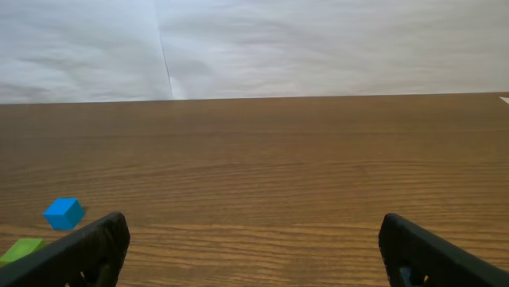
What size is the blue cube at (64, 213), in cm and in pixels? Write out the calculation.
Actual size ≈ 3.9 cm
Opposite edges: (53, 202), (76, 225)
Size in the image = √((76 − 53)² + (225 − 202)²) = 33 px
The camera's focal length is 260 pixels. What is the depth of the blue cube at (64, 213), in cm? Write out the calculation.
Depth = focal length × actual size / size in the image = 260 × 3.9 / 33 = 30.7 cm
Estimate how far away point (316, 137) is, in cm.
47.3
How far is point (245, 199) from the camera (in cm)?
34.8
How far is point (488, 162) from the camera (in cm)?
39.5
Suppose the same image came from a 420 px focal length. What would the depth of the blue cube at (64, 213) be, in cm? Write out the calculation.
Depth = focal length × actual size / size in the image = 420 × 3.9 / 33 = 49.6 cm
